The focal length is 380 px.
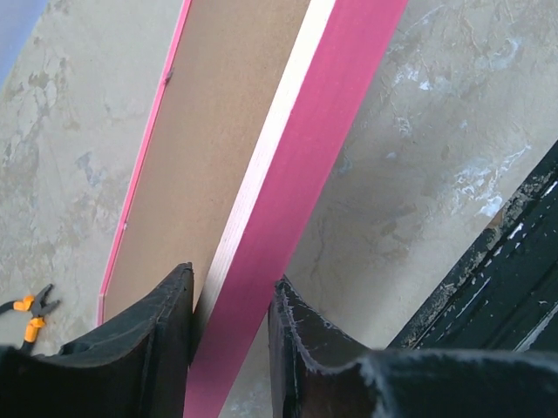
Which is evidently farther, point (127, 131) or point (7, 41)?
point (7, 41)

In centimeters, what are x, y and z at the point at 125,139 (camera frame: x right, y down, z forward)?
(-20.9, -9.4, 49.6)

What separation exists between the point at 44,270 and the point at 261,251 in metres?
0.532

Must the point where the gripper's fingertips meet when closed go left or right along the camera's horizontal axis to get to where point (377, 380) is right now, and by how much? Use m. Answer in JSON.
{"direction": "right", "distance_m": 0.027}

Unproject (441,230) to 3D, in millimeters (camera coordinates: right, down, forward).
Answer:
(153, 20, 364)

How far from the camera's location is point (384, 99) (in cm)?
39.3

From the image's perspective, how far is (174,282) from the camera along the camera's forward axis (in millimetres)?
118

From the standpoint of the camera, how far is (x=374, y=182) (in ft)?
1.273

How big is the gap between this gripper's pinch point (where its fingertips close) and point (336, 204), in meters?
0.264

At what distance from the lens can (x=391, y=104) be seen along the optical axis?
1.281 feet

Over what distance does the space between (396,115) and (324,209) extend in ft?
0.391

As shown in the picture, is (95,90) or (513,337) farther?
(95,90)

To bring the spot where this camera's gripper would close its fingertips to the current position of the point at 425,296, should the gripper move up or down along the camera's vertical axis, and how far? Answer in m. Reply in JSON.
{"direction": "down", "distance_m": 0.057}

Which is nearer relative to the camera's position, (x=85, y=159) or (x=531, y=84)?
(x=531, y=84)

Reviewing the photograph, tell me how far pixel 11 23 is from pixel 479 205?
2.338 feet

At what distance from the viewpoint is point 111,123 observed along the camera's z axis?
50.7 centimetres

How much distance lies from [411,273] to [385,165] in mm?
110

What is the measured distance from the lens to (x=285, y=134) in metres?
0.102

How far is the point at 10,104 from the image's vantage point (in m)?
0.581

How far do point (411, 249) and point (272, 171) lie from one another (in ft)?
0.982

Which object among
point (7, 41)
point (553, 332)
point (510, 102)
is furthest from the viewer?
point (7, 41)

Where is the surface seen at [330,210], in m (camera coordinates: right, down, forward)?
(0.053, 0.001, 0.399)

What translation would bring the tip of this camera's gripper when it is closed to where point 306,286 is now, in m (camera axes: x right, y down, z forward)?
(0.047, 0.056, 0.251)

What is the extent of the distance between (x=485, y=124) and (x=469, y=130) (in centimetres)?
1.4

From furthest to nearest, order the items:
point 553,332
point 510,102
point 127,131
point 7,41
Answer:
1. point 7,41
2. point 127,131
3. point 510,102
4. point 553,332

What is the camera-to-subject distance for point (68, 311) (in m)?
0.499

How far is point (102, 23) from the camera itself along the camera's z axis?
0.532 meters
